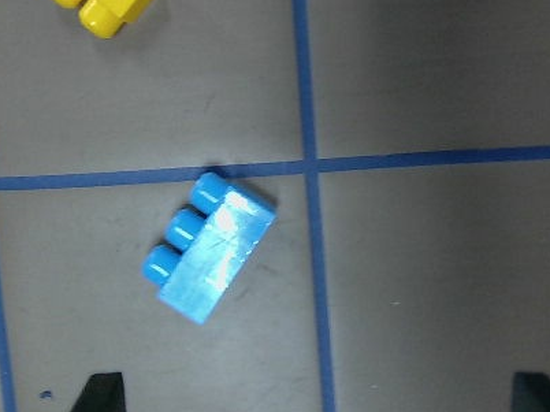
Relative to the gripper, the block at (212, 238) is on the left.
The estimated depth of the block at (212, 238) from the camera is forty-three centimetres.
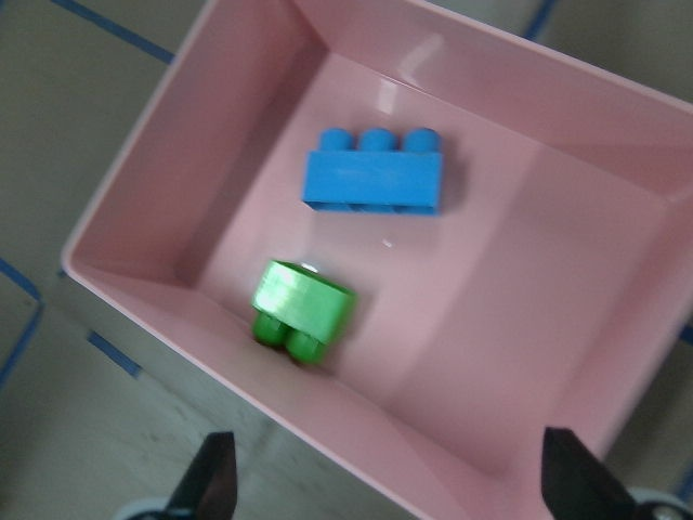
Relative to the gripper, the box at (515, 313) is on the right.
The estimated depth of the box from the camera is thirty-four centimetres.
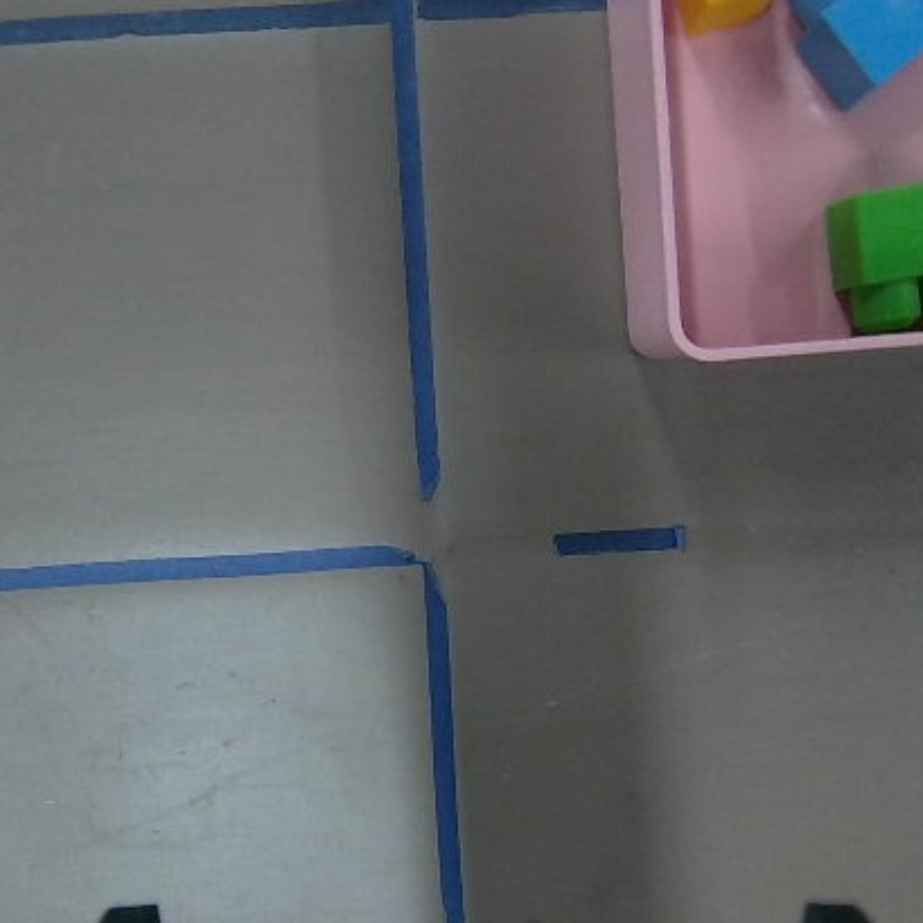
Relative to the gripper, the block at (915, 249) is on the right.
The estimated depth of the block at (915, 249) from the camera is forty-four centimetres.
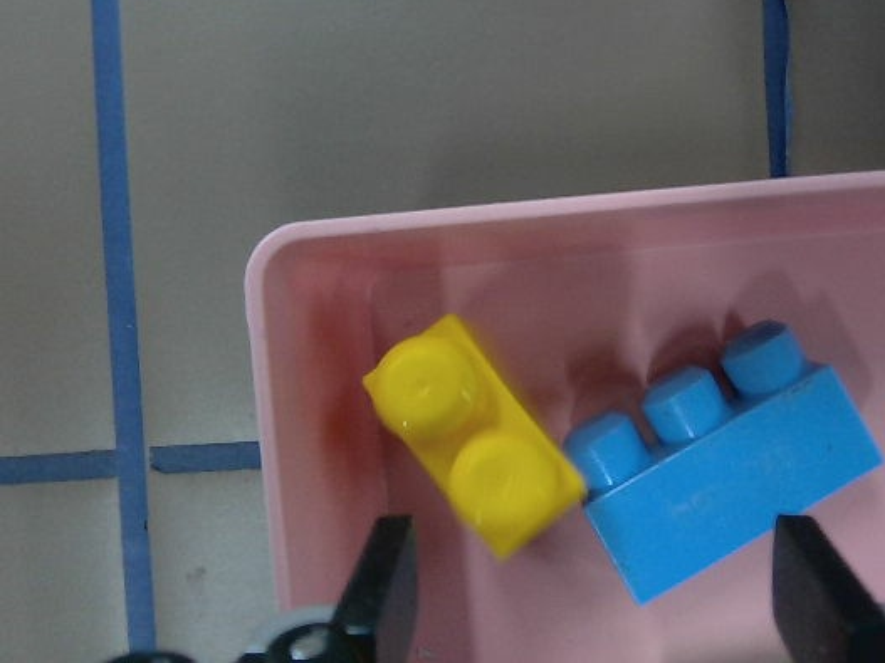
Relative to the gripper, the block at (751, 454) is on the right.
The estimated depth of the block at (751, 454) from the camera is twenty-six centimetres.
